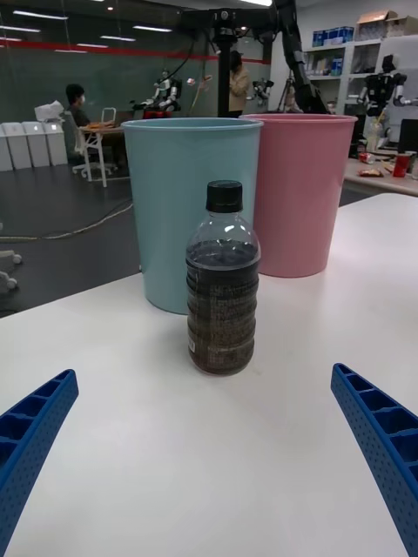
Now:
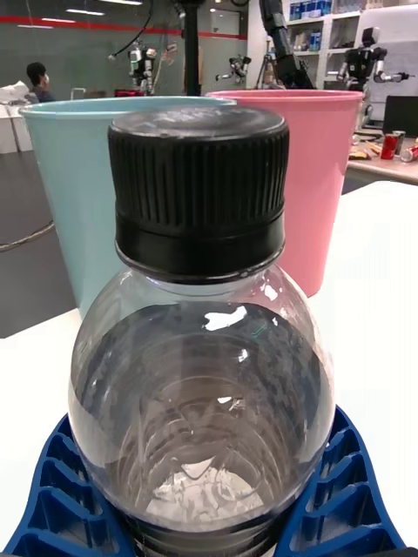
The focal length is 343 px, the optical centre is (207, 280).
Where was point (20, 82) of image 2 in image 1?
[56, 101]
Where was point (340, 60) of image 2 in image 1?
[361, 84]
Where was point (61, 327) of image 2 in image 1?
[124, 287]
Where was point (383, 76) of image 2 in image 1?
[403, 100]
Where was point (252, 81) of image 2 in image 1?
[275, 103]
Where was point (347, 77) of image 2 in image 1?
[367, 100]
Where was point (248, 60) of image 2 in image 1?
[271, 83]
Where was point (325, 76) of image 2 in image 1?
[346, 99]
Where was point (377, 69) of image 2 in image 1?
[397, 93]
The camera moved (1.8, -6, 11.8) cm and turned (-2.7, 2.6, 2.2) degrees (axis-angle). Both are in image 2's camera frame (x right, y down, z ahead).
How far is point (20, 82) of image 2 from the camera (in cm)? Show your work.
Same point in image 1: (56, 101)
Lens distortion: small
Corrected for the turn = (56, 101) rotated by (2.7, -2.6, -2.2) degrees = (25, 82)
Parallax in x = 25 − 20 = 5 px, too small to triangulate
Depth by eye ≈ 523.2 cm
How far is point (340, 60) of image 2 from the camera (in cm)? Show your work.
Same point in image 1: (361, 84)
Lens distortion: small
Corrected for the turn = (361, 84) rotated by (2.7, -2.6, -2.2) degrees = (339, 60)
Parallax in x = 339 − 340 = -1 px, too small to triangulate
Depth by eye ≈ 607.9 cm
